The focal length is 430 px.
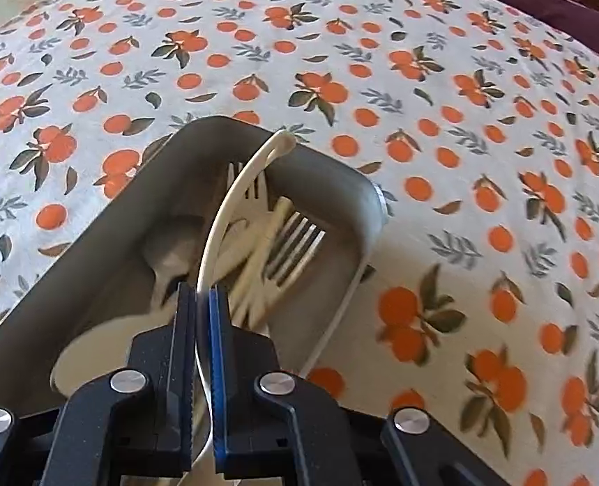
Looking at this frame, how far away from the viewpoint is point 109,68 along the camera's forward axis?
1.090ft

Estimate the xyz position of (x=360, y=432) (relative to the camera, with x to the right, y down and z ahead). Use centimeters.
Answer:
(1.4, 3.7, 8.0)

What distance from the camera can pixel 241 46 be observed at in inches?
14.31

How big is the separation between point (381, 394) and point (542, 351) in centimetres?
11.6

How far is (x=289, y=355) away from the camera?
0.723ft

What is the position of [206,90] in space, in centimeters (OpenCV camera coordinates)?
(-7.3, -12.3, 32.5)

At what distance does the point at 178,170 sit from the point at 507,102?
1.037ft

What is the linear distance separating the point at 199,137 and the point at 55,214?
0.365 feet

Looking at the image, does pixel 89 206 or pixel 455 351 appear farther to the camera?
pixel 89 206

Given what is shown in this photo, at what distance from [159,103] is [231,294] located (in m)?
0.180

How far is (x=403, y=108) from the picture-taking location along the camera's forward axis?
0.339m

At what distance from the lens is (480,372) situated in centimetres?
22.9

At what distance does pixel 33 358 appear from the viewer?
180 mm

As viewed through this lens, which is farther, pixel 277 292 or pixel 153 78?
pixel 153 78

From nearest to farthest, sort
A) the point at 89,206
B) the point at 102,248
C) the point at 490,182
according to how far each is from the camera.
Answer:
the point at 102,248, the point at 89,206, the point at 490,182

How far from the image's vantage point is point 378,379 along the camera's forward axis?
0.728 ft

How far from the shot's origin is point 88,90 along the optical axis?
31.4 cm
